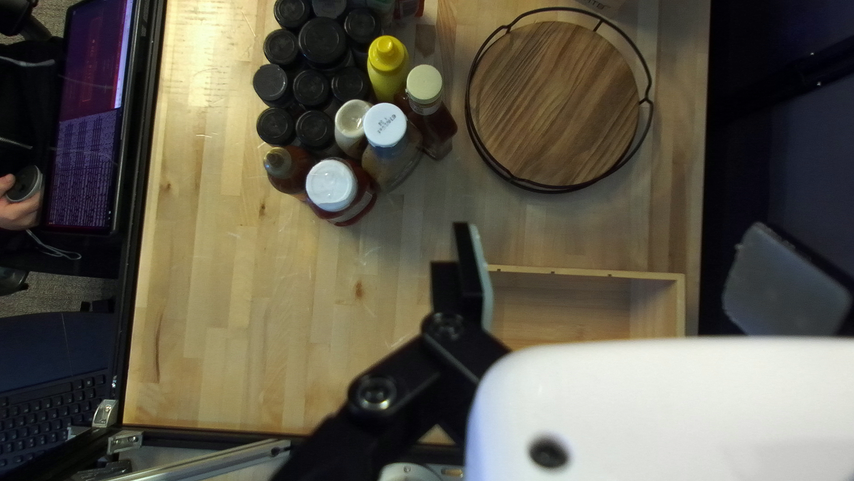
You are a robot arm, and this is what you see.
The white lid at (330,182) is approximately 5.4 cm in width.
